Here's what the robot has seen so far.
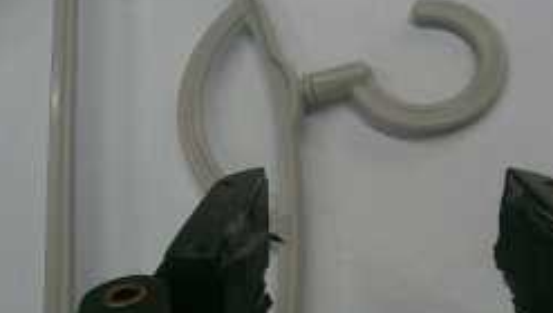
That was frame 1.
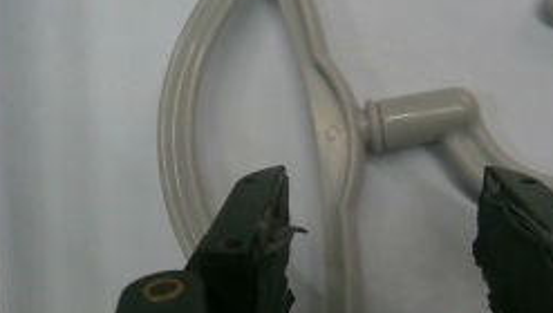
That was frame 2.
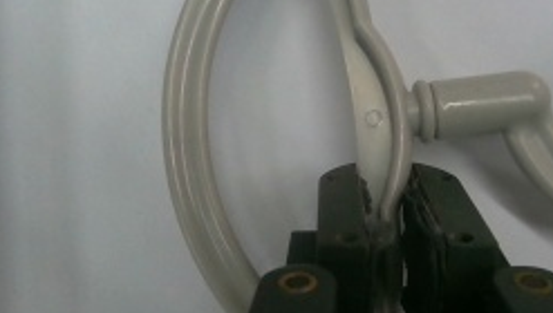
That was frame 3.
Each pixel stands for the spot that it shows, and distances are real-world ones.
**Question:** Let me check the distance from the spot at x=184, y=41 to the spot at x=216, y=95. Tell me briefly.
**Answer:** Roughly 0.030 m.

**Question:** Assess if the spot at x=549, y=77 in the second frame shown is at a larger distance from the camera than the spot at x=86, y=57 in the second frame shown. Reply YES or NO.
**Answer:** NO

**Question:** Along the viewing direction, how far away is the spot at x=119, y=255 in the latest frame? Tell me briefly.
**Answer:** I'd say 0.120 m.

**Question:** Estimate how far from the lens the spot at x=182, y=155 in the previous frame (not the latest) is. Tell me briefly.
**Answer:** About 0.143 m.

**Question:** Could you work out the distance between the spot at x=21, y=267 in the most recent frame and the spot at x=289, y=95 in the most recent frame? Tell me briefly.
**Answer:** It's about 0.076 m.

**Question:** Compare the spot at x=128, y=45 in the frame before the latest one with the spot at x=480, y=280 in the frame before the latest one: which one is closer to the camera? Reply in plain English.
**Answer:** The spot at x=480, y=280 in the frame before the latest one, by the look of it.

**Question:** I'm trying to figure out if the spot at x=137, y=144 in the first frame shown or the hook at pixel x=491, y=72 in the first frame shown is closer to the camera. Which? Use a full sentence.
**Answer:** The hook at pixel x=491, y=72 in the first frame shown is nearer.

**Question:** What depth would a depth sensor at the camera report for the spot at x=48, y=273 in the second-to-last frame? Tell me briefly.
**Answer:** 0.149 m from the camera.

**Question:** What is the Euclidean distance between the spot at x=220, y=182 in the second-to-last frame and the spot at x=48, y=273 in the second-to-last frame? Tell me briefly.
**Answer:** roughly 0.057 m

